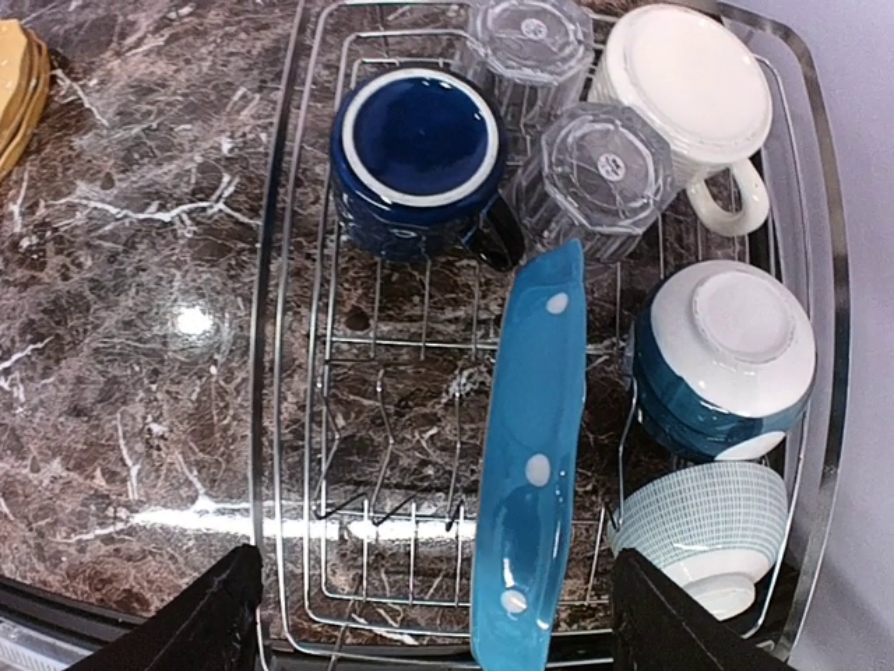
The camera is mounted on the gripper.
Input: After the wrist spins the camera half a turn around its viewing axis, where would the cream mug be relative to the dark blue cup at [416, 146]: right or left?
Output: left
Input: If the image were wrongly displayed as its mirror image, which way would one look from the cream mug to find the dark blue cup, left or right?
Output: right
